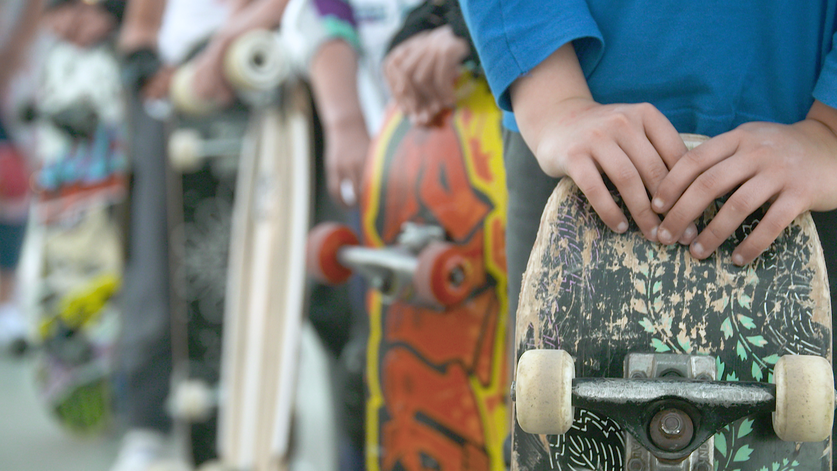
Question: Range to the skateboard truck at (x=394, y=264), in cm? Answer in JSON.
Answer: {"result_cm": 111.4}

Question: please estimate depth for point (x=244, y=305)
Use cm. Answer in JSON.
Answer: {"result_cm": 152.0}

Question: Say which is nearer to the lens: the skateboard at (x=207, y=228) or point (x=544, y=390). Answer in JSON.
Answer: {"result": "point (x=544, y=390)"}

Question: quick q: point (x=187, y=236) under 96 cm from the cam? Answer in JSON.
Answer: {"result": false}

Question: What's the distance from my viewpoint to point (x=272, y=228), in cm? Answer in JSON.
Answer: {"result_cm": 147.5}

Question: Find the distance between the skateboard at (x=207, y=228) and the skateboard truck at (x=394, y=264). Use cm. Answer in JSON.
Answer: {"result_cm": 60.2}

